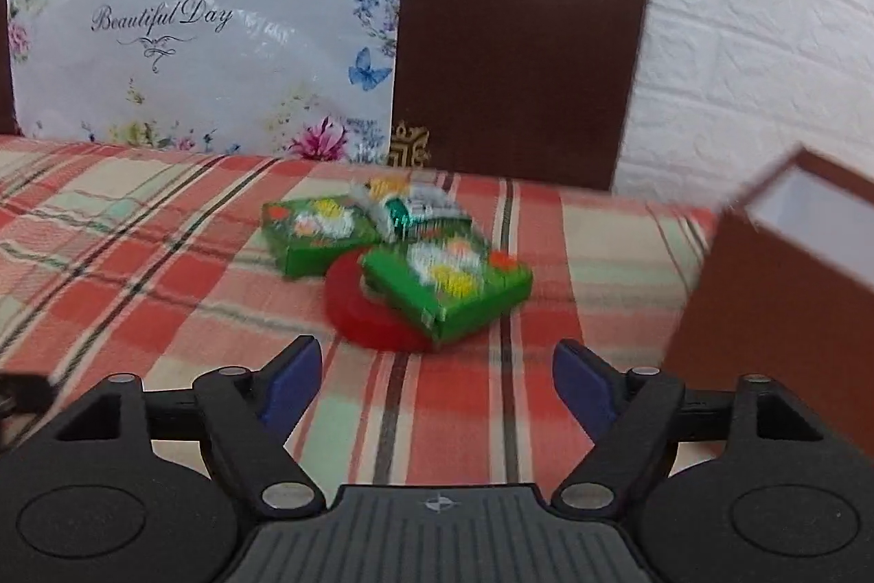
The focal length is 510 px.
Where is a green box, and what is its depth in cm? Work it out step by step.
Pixel: (307, 234)
Endpoints: (266, 241), (377, 231)
Apparent size = √((377 − 266)² + (241 − 231)²) = 111 px
Actual size ≈ 6.4 cm
Distance from the camera = focal length × actual size ÷ apparent size = 510 × 6.4 ÷ 111 = 29.4 cm
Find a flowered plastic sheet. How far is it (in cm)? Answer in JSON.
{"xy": [235, 20], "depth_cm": 38.7}
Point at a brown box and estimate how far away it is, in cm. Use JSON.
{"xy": [838, 290], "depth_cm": 12.3}
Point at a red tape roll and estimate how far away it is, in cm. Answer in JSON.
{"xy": [361, 318], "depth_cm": 22.4}
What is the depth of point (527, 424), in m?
0.193
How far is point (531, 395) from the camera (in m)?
0.208
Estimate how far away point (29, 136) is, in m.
0.445
